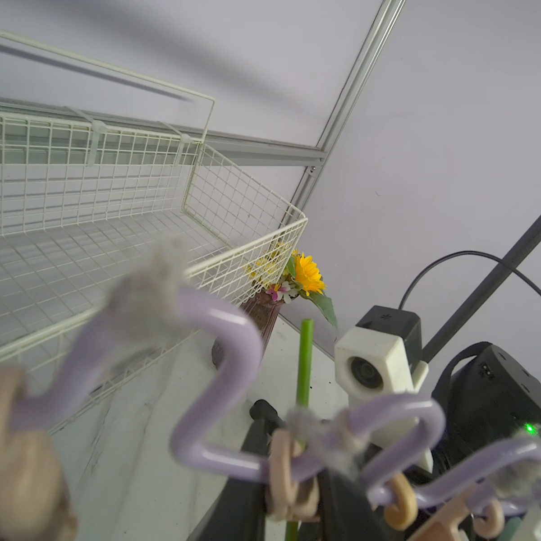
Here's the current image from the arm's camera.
How far away is the peach clothespin near (291, 502) from the hand's fingertips in inches? No need to be exact.
=> 1
